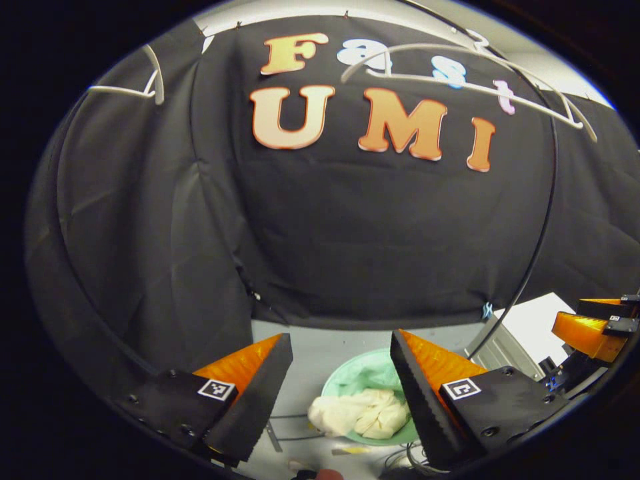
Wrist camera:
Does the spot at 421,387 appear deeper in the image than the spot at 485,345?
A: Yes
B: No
B: No
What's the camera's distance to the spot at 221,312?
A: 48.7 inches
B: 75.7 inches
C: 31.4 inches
C: 31.4 inches
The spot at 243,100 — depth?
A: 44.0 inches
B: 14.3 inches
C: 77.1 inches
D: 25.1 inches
D: 25.1 inches
